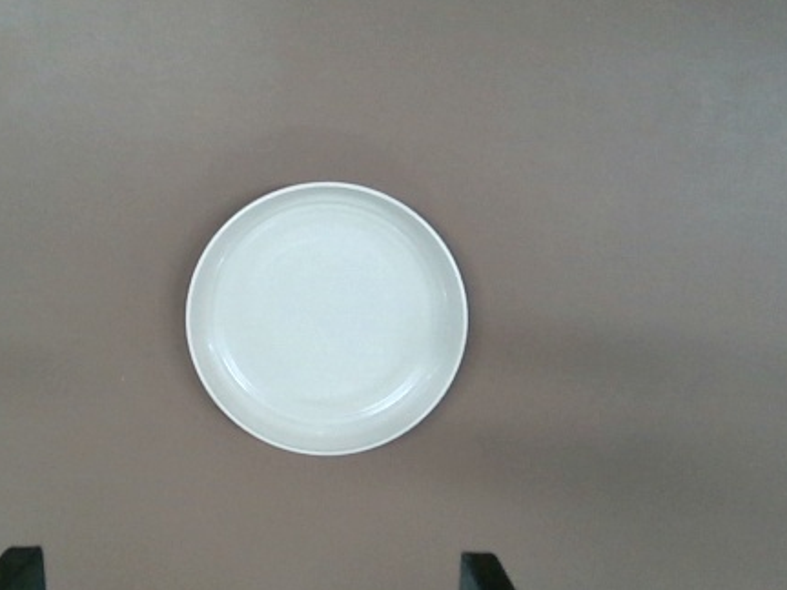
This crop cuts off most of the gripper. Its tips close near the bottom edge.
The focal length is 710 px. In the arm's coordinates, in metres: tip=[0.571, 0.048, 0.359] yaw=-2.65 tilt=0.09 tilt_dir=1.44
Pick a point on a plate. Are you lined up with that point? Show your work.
Plate: at (327, 297)
Where the gripper would land: (312, 298)
Error right in the image ≈ 0.011 m
Error up in the image ≈ 0.001 m
Image right, in the arm's axes = (cos(yaw), sin(yaw)) = (cos(-2.65), sin(-2.65)) = (-0.882, -0.472)
Image up, in the arm's axes = (-sin(yaw), cos(yaw)) = (0.472, -0.882)
Move = error right * image right + error up * image up = 0.011 * (-0.882, -0.472) + 0.001 * (0.472, -0.882) = (-0.009, -0.006) m
Goal = tip + move = (0.571, 0.048) + (-0.009, -0.006) = (0.562, 0.042) m
Distance to move = sqrt((-0.009)^2 + (-0.006)^2) = 0.011 m
Lined up (within 0.02 m)? 0.011 < 0.02, so yes
